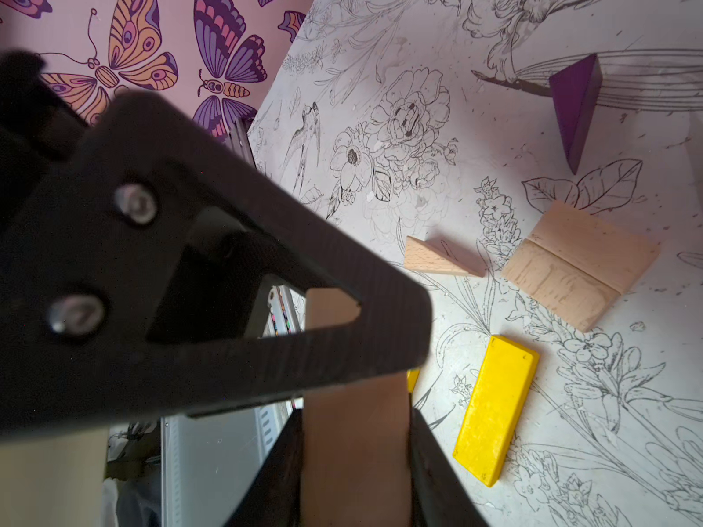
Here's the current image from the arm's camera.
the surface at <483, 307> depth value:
235 millimeters.
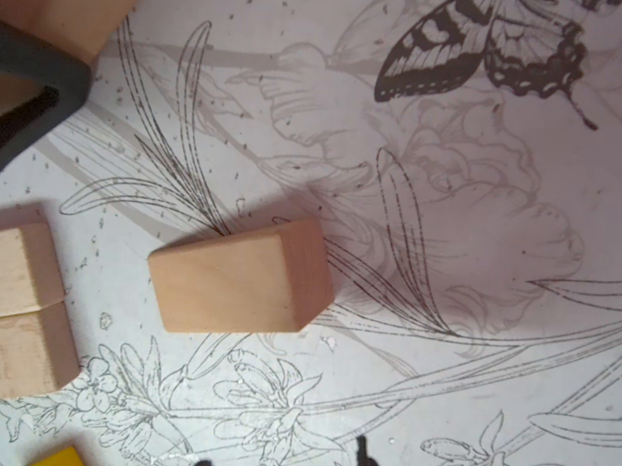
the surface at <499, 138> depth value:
136 millimeters.
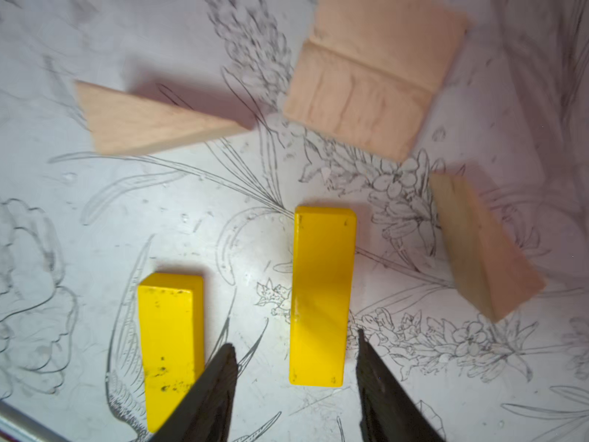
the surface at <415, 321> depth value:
145 millimeters.
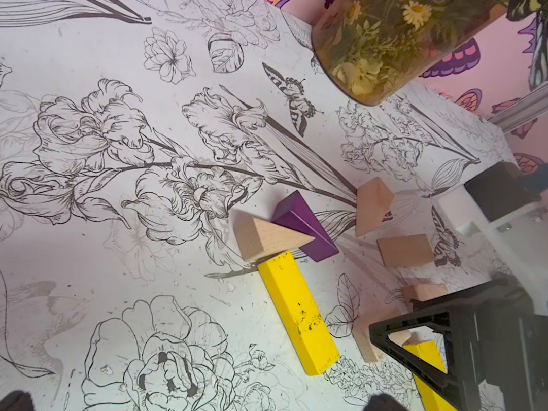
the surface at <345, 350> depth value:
318 millimeters.
